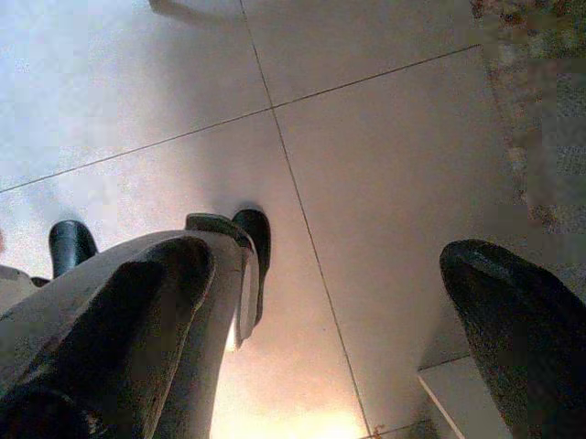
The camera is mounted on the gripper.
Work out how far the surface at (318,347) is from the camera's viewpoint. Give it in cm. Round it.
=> approx. 64 centimeters
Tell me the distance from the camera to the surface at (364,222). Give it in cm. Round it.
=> approx. 62 centimeters
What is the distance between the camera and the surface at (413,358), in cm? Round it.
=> approx. 64 centimeters
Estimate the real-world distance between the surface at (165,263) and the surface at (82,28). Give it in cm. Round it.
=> approx. 68 centimeters
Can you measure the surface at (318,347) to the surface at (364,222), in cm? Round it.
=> approx. 23 centimeters
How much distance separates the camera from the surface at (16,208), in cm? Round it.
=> approx. 61 centimeters
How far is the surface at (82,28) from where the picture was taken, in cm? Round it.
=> approx. 60 centimeters
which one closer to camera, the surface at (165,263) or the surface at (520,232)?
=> the surface at (165,263)
